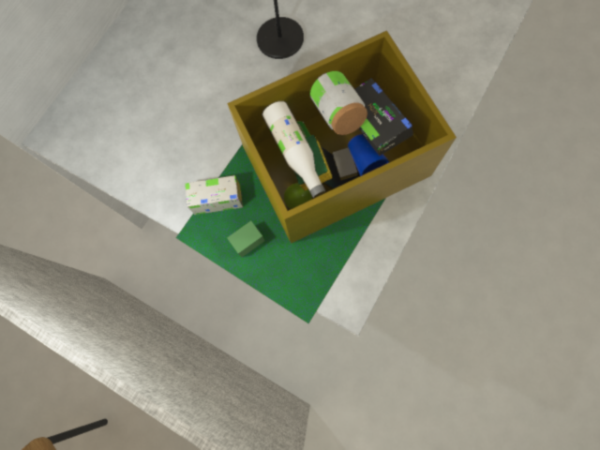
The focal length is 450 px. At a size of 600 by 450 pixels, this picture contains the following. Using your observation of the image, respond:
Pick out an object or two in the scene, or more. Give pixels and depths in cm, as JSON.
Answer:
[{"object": "block", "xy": [246, 239], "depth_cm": 108.4}, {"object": "cup", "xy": [365, 155], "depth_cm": 101.8}, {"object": "box", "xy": [382, 119], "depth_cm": 100.1}]

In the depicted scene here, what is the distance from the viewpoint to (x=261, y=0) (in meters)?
1.329

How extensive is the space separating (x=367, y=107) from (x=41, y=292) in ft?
2.909

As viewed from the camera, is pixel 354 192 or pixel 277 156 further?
pixel 277 156

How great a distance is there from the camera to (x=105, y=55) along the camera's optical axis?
1.301 metres

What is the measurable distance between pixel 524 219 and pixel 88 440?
6.960ft

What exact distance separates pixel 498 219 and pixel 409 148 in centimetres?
107.4

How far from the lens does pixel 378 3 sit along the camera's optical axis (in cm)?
130.8

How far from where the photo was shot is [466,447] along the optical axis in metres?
1.809

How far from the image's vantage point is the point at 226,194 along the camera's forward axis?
109.5 cm

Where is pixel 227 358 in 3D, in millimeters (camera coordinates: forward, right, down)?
(1793, -292, 535)

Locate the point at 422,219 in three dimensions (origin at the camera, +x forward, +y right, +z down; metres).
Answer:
(2.063, 0.557, -0.024)

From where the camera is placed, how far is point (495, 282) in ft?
6.482

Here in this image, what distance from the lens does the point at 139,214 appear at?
6.614 ft

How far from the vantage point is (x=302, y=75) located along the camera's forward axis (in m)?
1.009

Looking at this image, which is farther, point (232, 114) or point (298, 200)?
point (298, 200)

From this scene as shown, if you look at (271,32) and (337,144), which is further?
(271,32)

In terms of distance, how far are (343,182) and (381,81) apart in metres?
0.287
